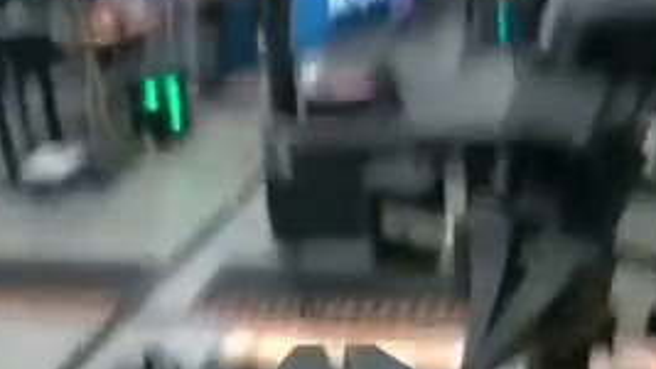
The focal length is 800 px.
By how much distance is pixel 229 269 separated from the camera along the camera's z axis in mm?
3392

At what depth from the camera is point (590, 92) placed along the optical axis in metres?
0.399

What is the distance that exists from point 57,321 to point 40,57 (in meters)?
2.241

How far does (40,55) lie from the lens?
4.727 m

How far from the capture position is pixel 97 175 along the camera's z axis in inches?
189.31

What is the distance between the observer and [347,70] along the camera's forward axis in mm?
1799

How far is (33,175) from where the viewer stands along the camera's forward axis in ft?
14.929

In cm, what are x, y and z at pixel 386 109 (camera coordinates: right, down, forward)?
(11.9, -15.5, 171.8)

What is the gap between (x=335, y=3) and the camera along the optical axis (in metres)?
1.663

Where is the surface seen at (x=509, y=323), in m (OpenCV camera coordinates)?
(0.084, 0.065, 0.374)

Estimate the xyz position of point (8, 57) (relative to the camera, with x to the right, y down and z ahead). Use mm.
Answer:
(-1897, -748, 4653)

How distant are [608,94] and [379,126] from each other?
1232 mm

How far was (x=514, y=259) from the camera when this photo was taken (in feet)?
1.288

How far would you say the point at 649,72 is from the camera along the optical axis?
41.2cm
